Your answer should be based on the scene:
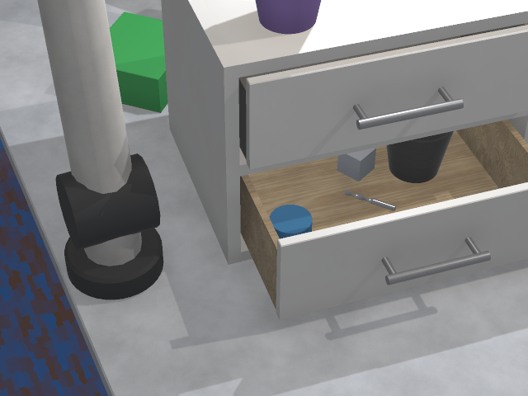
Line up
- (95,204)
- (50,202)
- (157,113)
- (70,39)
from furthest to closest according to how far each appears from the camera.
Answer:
(157,113), (50,202), (95,204), (70,39)

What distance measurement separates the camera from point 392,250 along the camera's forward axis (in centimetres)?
119.1

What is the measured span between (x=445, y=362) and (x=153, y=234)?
14.46 inches

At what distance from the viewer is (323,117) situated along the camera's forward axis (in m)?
1.18

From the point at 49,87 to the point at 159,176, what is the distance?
0.855ft

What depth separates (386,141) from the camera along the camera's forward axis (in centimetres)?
124.7

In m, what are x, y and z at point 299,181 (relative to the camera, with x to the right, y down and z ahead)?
(0.044, -0.021, 1.379)

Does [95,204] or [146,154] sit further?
[146,154]

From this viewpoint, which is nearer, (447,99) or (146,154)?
(447,99)

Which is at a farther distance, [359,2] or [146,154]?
[146,154]

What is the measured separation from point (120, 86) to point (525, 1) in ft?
1.90

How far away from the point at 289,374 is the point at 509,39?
0.44 m

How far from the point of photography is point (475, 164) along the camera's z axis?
140.5cm

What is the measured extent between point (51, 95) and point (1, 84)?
80 mm

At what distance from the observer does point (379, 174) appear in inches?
54.71

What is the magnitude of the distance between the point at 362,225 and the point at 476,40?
0.778 feet

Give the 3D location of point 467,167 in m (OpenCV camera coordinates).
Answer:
(0.262, -0.040, 1.401)

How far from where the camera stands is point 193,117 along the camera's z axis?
1310 millimetres

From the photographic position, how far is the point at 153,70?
1489mm

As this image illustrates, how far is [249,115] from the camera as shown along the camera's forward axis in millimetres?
1141

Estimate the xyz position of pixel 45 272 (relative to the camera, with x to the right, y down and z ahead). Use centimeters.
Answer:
(-48.4, 16.5, 241.4)

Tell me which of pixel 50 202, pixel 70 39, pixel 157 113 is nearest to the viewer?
pixel 70 39

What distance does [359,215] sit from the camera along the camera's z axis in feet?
4.37
